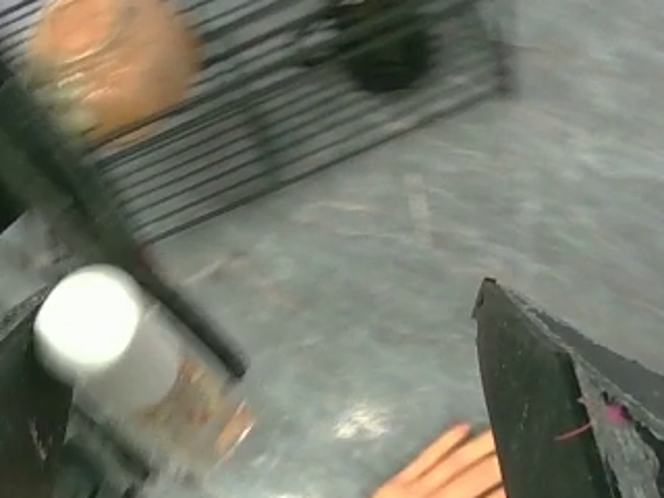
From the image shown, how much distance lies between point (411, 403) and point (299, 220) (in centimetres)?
17.8

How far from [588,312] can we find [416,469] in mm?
170

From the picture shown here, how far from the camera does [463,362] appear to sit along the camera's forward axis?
0.612 meters

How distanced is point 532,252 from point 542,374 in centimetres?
53.1

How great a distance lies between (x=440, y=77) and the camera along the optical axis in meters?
0.702

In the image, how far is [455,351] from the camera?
2.023 ft

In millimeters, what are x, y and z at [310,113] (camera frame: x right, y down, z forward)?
(-20, -122, 721)

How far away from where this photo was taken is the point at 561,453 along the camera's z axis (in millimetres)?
108

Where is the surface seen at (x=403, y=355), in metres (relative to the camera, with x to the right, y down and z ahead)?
(0.053, 0.080, 0.624)

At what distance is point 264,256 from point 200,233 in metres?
0.066

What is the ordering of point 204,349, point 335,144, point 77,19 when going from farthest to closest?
point 335,144 → point 77,19 → point 204,349

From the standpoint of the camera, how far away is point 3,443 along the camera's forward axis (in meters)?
0.108

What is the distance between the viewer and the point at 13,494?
0.371ft

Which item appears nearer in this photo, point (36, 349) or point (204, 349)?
point (36, 349)

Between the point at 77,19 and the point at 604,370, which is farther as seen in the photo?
the point at 77,19

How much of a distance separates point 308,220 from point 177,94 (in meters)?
0.169

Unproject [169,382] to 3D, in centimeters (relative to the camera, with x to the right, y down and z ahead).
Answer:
(-2.9, 2.4, 14.5)

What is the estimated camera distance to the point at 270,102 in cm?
73.4

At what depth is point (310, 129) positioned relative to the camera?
715mm

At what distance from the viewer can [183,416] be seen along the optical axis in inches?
5.99

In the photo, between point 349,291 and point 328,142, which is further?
point 328,142

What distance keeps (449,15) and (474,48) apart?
42 millimetres

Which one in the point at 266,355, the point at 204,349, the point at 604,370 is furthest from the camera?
the point at 266,355
